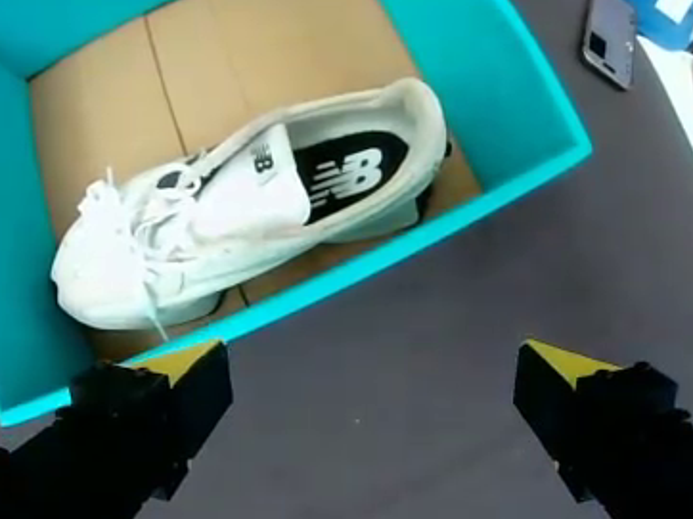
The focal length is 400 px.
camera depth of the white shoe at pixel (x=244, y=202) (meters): 0.203
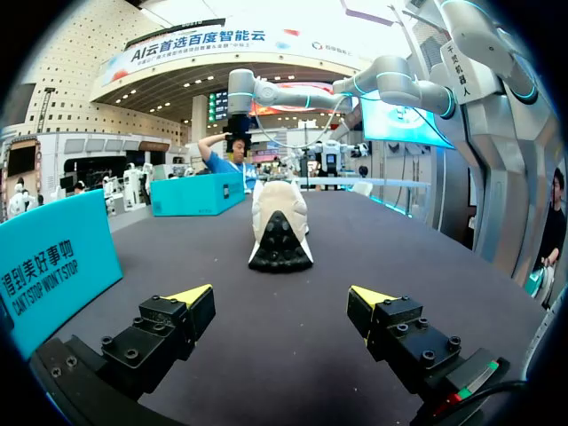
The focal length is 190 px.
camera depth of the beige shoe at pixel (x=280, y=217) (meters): 0.238
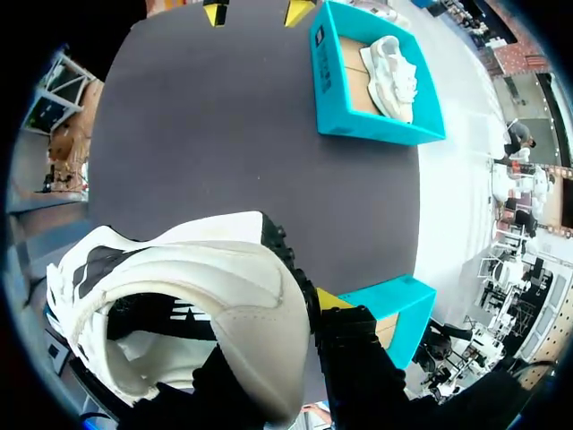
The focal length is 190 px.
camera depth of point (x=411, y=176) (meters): 0.479
